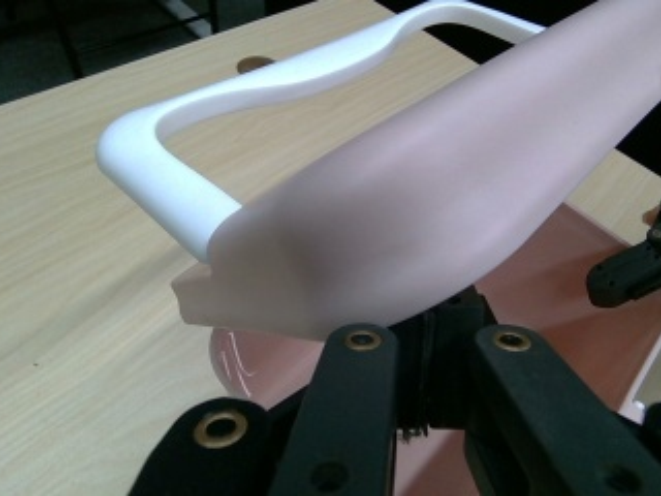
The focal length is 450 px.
> Is the camera closer to point (558, 385) than to point (11, 73)? Answer yes or no.
yes
> Which is the far one, point (542, 277) or point (350, 395)?
point (542, 277)
> How much farther away does point (98, 131) sit than point (647, 323)? Spell it out.
two hundred four millimetres
> How far back from the lens is point (193, 139)? Spell it out.
four hundred forty-seven millimetres
> Give the 3D distance separating point (647, 323) and point (193, 139). Spell it out.
four hundred three millimetres
